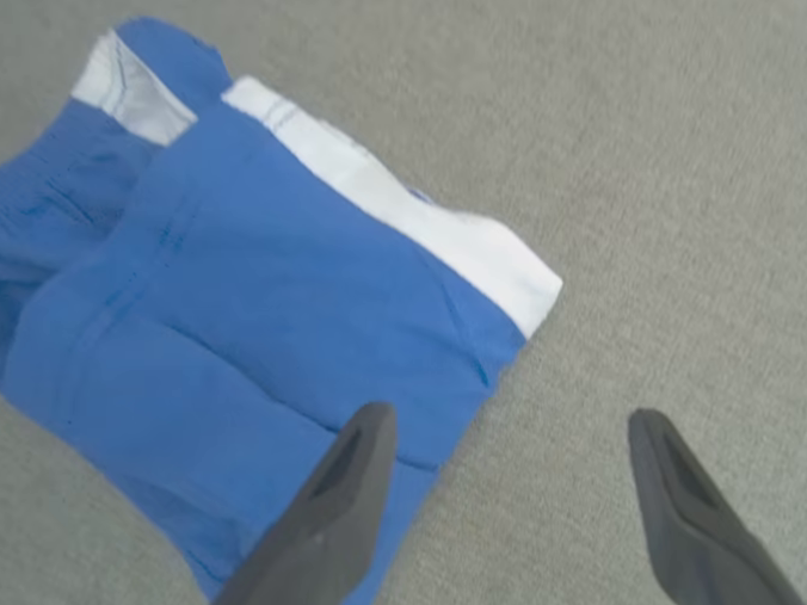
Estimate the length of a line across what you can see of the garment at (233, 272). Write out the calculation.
True size ≈ 12.6 cm
Endpoints: (110, 478), (324, 124)
Apparent size = √((324 − 110)² + (478 − 124)²) = 414 px
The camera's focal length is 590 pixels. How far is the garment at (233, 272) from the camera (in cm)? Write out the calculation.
Distance from the camera = focal length × true size ÷ apparent size = 590 × 12.6 ÷ 414 = 18.0 cm
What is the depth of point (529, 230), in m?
0.240
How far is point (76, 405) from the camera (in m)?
0.162
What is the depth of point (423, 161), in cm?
24.4
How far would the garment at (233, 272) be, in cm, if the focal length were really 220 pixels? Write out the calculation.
Distance from the camera = focal length × true size ÷ apparent size = 220 × 12.6 ÷ 414 = 6.7 cm
